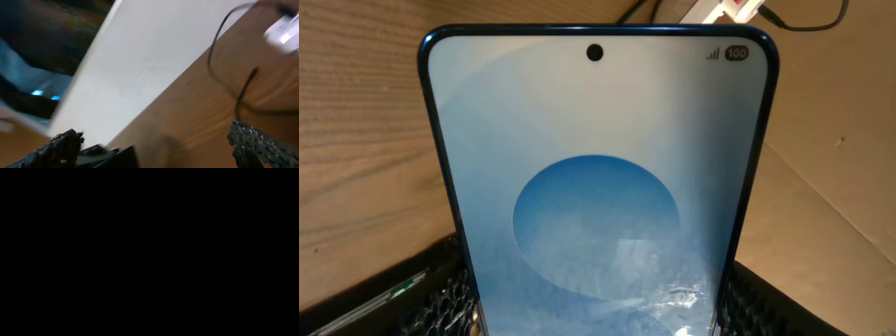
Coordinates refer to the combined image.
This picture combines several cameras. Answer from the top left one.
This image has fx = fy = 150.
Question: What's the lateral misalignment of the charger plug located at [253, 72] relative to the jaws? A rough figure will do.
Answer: 23 centimeters to the right or so.

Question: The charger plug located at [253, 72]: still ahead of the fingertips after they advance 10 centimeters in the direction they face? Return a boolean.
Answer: True

